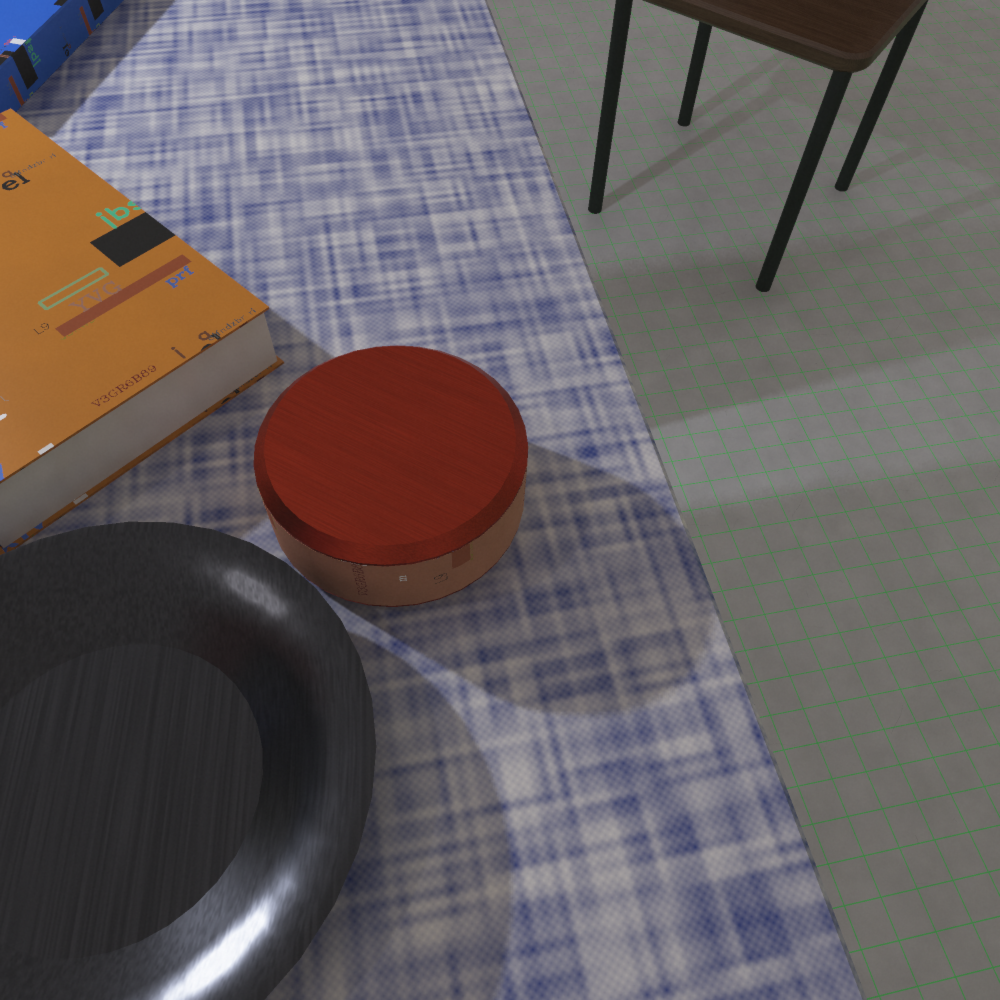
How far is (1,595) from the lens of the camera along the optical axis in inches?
9.83

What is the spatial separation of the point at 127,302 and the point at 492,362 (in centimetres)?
13.2

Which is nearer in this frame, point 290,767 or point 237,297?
point 290,767

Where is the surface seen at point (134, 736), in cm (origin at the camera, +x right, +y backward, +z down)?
(-10.3, -24.1, 6.7)

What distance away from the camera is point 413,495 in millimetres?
251

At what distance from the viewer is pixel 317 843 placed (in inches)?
8.46

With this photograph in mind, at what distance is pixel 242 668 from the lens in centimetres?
25.0

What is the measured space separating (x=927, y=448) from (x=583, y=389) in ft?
4.28

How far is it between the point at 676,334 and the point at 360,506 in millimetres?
1395

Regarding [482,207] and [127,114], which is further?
[127,114]

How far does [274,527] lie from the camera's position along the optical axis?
26.1 cm

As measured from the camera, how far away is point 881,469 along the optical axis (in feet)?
4.60

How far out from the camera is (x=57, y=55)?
426 mm

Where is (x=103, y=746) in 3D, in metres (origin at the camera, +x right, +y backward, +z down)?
(-0.111, -0.239, 0.069)

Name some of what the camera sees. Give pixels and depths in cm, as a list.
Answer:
- can (393,474): 25.5 cm

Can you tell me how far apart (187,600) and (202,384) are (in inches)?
3.32

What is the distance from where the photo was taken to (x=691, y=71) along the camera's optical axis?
1816 millimetres

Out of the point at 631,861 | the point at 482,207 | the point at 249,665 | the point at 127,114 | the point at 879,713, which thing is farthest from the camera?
the point at 879,713
